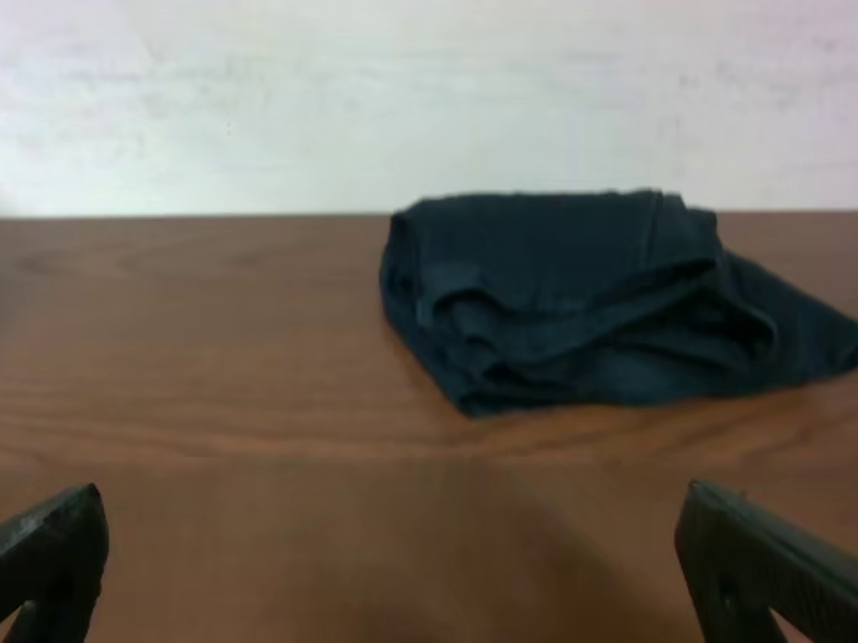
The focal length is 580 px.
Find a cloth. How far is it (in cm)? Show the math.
Pixel: (569, 297)
Edge pixels: (384, 311), (789, 284)
Apparent span = sqrt((789 - 384)^2 + (311 - 284)^2) = 406 px
Physical span ≈ 28.9 cm
Distance from the camera = focal length * physical span / apparent span = 580 * 28.9 / 406 = 41.3 cm
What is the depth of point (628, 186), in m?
0.590
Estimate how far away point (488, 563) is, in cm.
26.6
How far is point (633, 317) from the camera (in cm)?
37.1
